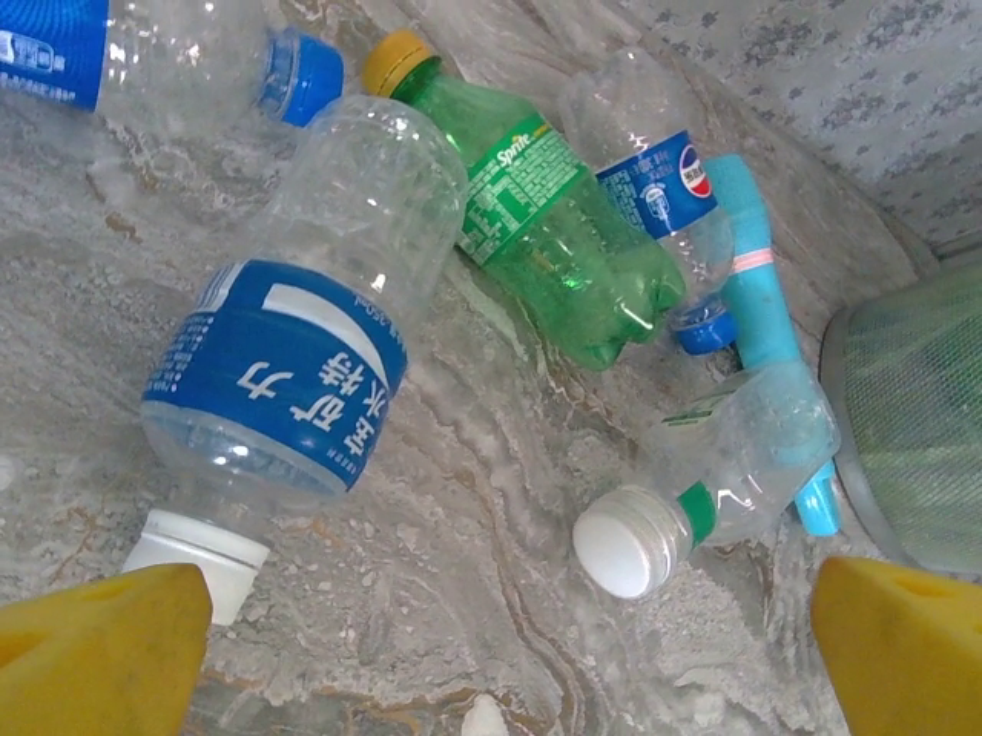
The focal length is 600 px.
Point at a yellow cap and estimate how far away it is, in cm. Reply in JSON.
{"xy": [401, 52], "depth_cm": 23.5}
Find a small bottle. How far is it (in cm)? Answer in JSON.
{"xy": [744, 445], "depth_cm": 26.9}
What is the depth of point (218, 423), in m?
0.142
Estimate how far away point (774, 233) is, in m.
0.451
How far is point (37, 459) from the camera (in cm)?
16.6
